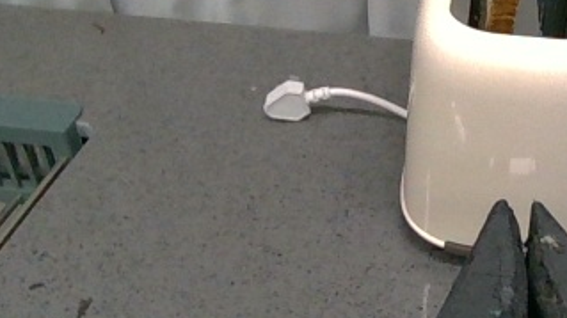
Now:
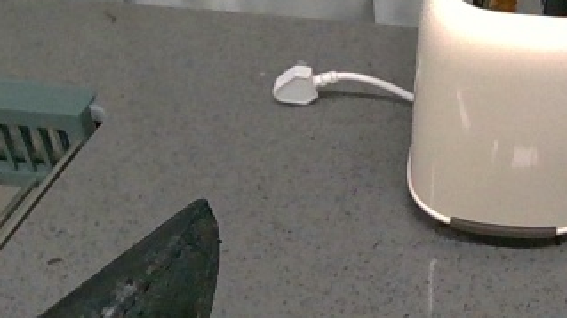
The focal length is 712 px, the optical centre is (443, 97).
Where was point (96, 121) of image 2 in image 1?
[83, 137]
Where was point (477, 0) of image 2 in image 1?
[473, 17]
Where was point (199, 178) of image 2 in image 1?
[188, 198]
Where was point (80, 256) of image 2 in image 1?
[63, 281]
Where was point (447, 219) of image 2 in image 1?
[441, 243]
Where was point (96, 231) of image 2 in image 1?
[80, 254]
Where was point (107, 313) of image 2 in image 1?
on the gripper
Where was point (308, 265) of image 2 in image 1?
[298, 290]
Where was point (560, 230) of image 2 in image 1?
hidden
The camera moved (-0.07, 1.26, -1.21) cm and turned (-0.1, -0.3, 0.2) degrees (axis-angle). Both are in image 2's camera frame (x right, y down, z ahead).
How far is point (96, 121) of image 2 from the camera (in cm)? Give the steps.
Match in image 1: (83, 137)
Lens distortion: small
Corrected for the turn = (83, 137) rotated by (0.1, 0.3, -0.2) degrees = (88, 137)
Disparity in y = 137 - 121 = 16 px
Pixels from centre = 137 - 97 = 40 px
Depth = (focal length * move down - pixels from centre * move ahead) / disparity = (712 * 1.26 - 40 * (-1.21)) / 16 = (897.12 - (-48.4)) / 16 = 945.52 / 16 = 59.1 cm
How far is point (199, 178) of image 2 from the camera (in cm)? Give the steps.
Match in image 1: (188, 198)
Lens distortion: small
Corrected for the turn = (188, 198) rotated by (0.1, 0.3, -0.2) degrees = (193, 197)
Disparity in y = 197 - 178 = 19 px
Pixels from centre = 197 - 97 = 100 px
Depth = (focal length * move down - pixels from centre * move ahead) / disparity = (712 * 1.26 - 100 * (-1.21)) / 19 = (897.12 - (-121)) / 19 = 1018.12 / 19 = 53.6 cm
